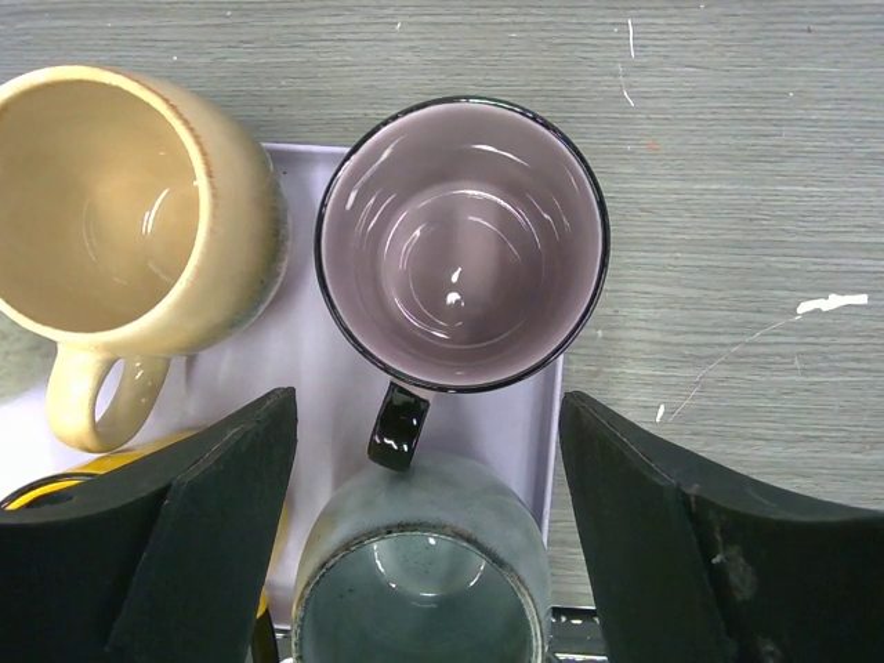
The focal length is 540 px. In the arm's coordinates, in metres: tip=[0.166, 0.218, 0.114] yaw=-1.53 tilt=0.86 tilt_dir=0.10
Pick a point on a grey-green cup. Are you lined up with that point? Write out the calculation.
Grey-green cup: at (415, 580)
Spot straight below the gripper: (431, 395)
Gap right in the image ≈ -0.015 m
Gap up in the image ≈ -0.095 m
Image right, in the arm's axes = (cos(yaw), sin(yaw)) = (cos(-1.53), sin(-1.53)) = (0.041, -0.999)
Image up, in the arm's axes = (-sin(yaw), cos(yaw)) = (0.999, 0.041)
Move = gap right · image right + gap up · image up = -0.015 · (0.041, -0.999) + (-0.095) · (0.999, 0.041) = (-0.096, 0.011) m
New position = tip + move = (0.166, 0.218) + (-0.096, 0.011) = (0.070, 0.229) m
Length of the move = √((-0.096)² + 0.011²) = 0.097 m
Lined up (within 0.02 m)? 0.097 ≥ 0.02, so no
